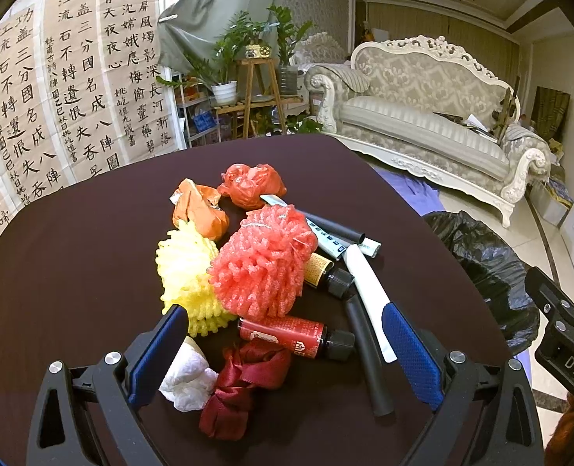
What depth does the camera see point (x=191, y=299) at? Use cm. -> 13.1
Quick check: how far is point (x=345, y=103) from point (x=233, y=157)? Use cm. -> 147.8
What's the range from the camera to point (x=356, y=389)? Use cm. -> 12.1
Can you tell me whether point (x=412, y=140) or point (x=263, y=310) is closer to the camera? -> point (x=263, y=310)
